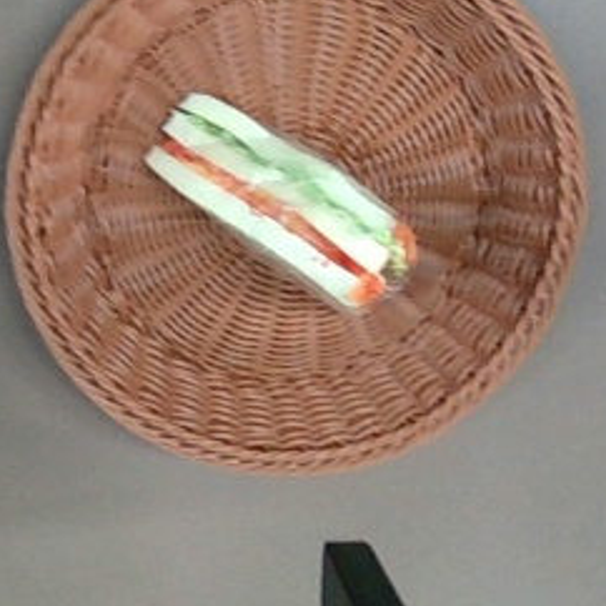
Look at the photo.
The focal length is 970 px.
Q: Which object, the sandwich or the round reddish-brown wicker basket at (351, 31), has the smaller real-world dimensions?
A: the sandwich
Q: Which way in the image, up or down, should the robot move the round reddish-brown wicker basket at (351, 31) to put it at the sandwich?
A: down
